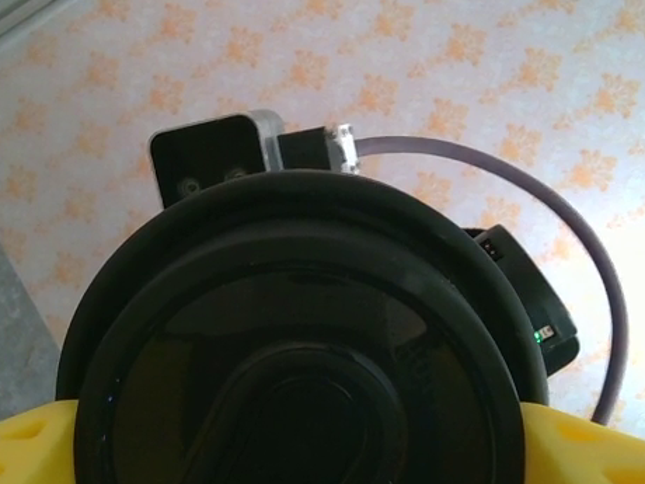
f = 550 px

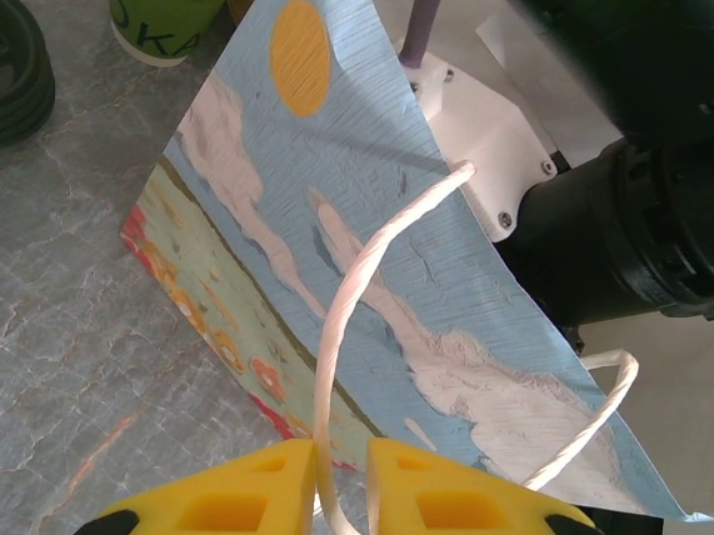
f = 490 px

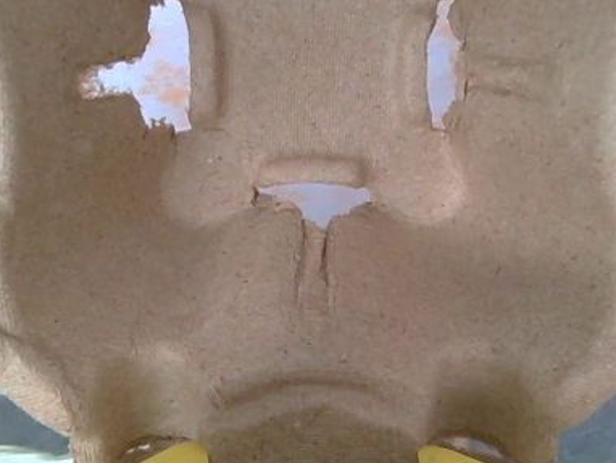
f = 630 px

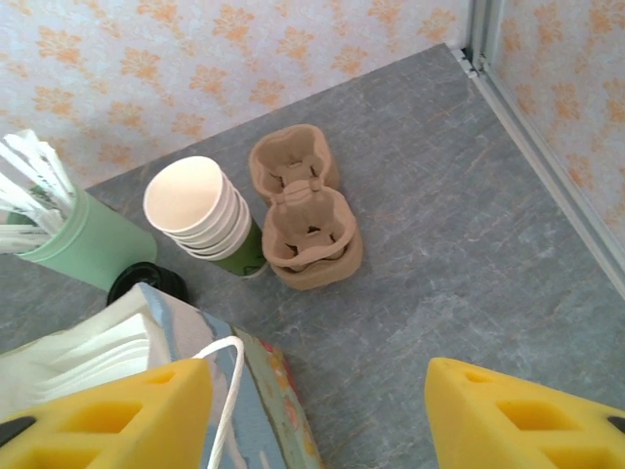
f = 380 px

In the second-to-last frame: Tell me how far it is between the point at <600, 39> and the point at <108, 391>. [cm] 8.1
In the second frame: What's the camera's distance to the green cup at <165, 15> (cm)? 31.9
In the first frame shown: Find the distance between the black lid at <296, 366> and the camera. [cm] 8.2
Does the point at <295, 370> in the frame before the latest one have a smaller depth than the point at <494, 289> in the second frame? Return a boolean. True
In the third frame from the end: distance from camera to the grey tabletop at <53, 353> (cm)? 28.9
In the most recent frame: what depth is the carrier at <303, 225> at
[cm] 45.9
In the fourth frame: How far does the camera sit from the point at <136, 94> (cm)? 57.0
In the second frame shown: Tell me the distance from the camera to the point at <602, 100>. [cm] 12.5
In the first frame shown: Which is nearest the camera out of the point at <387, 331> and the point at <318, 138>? point at <387, 331>
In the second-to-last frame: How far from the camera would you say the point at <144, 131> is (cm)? 10.4
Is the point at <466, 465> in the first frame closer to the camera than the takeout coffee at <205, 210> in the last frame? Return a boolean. True
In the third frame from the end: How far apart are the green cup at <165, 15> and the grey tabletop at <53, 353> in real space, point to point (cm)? 22.8
